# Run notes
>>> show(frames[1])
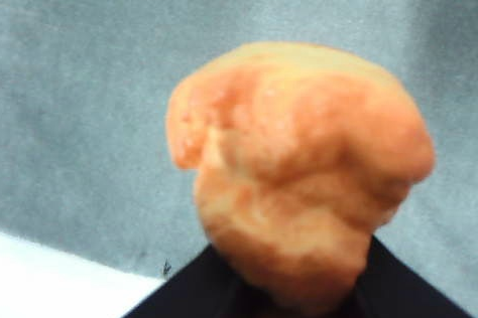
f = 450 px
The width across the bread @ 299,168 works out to 45 mm.
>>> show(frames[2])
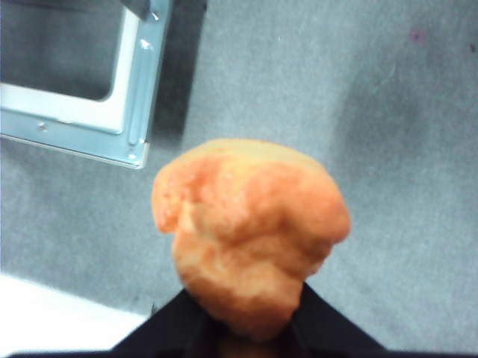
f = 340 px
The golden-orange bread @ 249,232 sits 73 mm from the camera.
